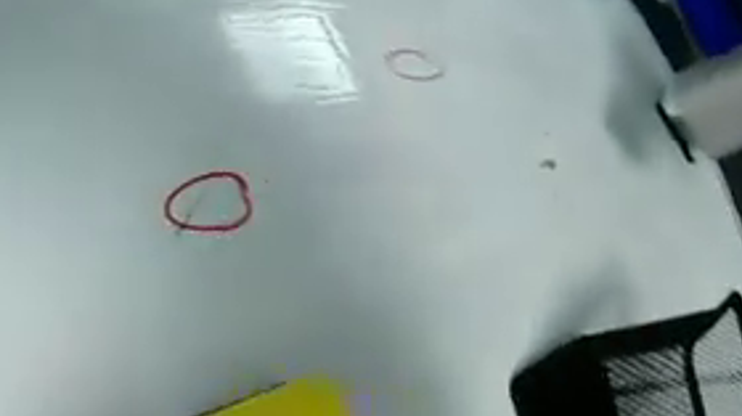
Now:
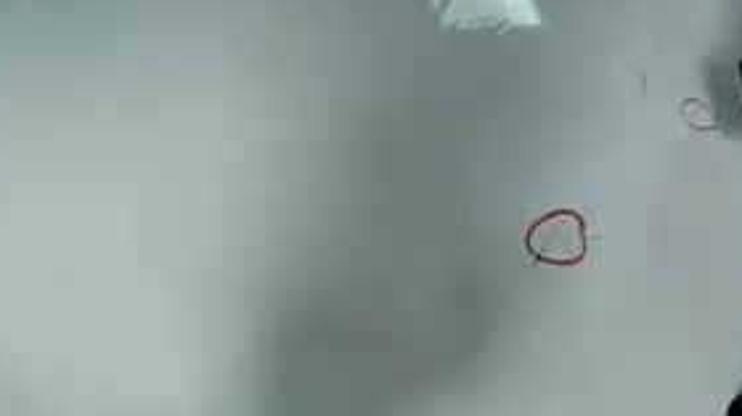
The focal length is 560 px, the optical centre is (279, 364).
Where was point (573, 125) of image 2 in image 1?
[234, 87]
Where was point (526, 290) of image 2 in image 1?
[168, 265]
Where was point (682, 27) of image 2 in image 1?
out of view
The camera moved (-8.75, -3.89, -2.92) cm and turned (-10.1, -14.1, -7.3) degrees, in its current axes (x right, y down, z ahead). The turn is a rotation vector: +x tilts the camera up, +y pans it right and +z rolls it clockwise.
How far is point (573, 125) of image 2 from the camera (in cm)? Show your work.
Match in image 1: (234, 87)
Lens distortion: too large to triangulate
Depth by eye ≈ 21.4 cm
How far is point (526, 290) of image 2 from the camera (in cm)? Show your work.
Match in image 1: (168, 265)
Lens distortion: too large to triangulate
Depth by eye ≈ 21.5 cm
